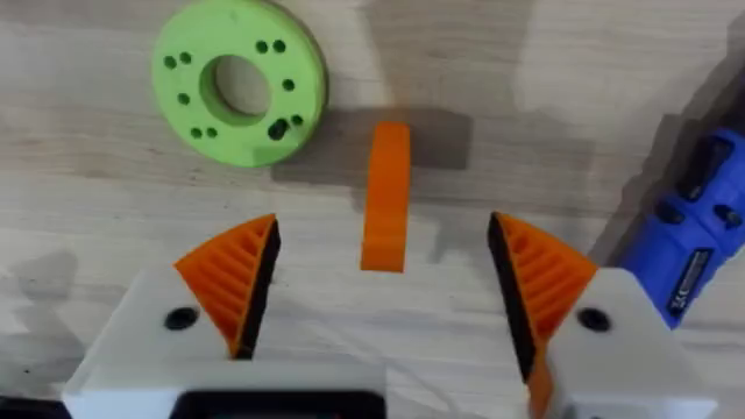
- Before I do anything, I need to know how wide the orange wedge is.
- 2.0 centimetres
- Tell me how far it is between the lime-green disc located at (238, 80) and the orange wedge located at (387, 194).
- 11.4 centimetres
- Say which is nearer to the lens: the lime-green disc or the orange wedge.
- the orange wedge
